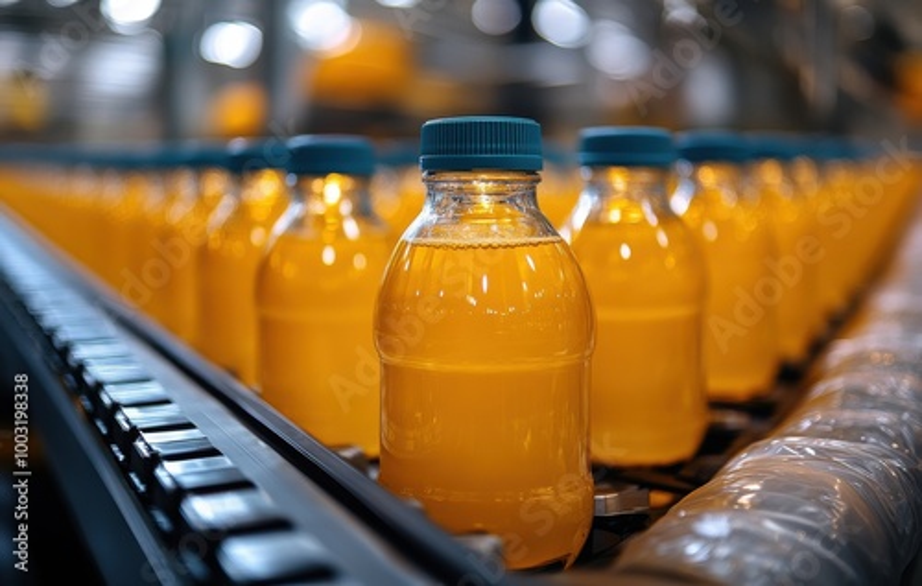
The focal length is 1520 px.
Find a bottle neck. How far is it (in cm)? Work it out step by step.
Position in the image: (482, 207)
Edge pixels: (425, 205), (537, 207)
Span in the image = √((537 − 425)² + (207 − 205)²) = 112 px
Actual span ≈ 3.8 cm
Distance from the camera = focal length × actual span / span in the image = 1520 × 3.8 / 112 = 51.6 cm
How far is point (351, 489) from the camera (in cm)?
43.2
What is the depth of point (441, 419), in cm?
50.0
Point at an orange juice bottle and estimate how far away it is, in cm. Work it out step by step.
Position in the image: (489, 349)
Edge pixels: (471, 117), (508, 566)
Span in the image = √((508 − 471)² + (566 − 117)²) = 451 px
Actual span ≈ 14.9 cm
Distance from the camera = focal length × actual span / span in the image = 1520 × 14.9 / 451 = 50.2 cm
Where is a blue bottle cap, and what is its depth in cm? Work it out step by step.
Position in the image: (480, 144)
Edge pixels: (421, 144), (539, 144)
Span in the image = 539 − 421 = 118 px
Actual span ≈ 3.7 cm
Distance from the camera = focal length × actual span / span in the image = 1520 × 3.7 / 118 = 47.7 cm
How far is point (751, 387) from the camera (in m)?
0.711
